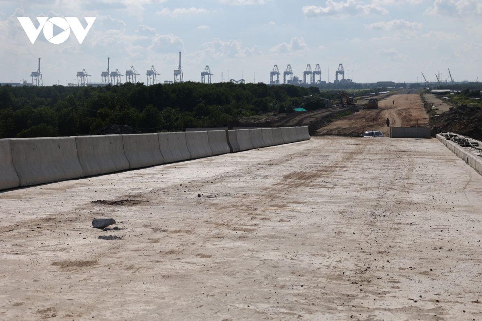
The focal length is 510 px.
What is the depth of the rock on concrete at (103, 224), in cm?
818.8
